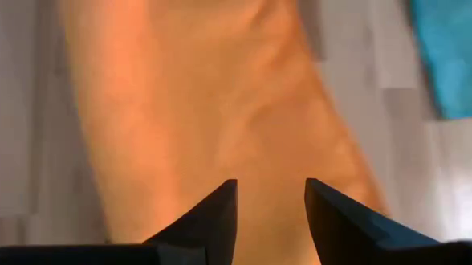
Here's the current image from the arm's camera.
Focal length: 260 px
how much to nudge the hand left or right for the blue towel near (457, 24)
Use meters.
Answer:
Right: 0.159 m
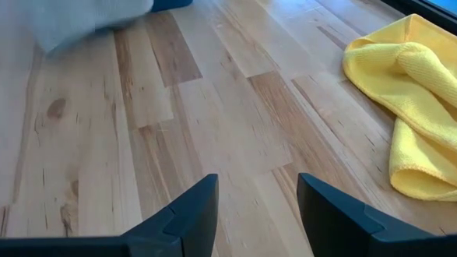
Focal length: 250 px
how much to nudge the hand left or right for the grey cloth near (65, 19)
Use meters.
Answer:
Left: 0.213 m
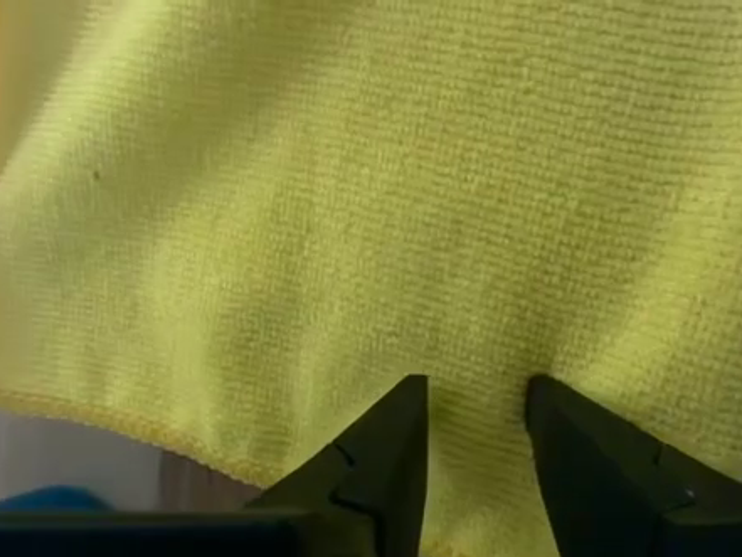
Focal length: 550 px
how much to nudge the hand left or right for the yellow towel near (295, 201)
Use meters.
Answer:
Left: 0.041 m
